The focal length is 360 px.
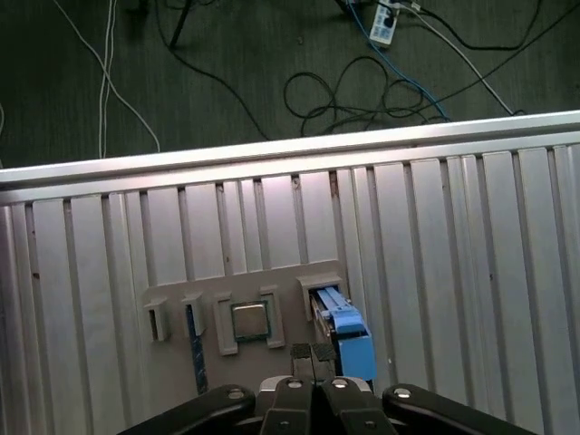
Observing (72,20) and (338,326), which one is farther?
(72,20)

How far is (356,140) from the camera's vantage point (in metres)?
0.38

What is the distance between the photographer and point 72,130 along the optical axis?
3.956ft

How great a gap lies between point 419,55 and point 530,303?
3.638 ft

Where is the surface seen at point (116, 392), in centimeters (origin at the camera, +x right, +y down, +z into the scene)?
(-17.8, 17.7, 36.9)

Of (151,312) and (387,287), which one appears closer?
(151,312)

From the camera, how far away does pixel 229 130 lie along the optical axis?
1.21 metres

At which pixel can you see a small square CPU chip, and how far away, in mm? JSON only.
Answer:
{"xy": [249, 320], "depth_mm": 354}

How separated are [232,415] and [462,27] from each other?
1518 mm

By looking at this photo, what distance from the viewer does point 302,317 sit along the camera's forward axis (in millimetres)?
367

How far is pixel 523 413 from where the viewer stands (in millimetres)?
380

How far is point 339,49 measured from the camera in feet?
4.05

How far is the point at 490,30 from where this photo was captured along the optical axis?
4.160 ft

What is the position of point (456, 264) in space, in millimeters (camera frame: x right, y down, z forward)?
(181, 46, 385)

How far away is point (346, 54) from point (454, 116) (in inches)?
17.07

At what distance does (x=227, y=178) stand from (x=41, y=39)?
4.200 ft

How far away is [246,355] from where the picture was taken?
0.36 metres

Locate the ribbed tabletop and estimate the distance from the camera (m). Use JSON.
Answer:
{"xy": [452, 271], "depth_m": 0.384}

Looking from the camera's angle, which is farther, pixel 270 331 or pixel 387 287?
pixel 387 287
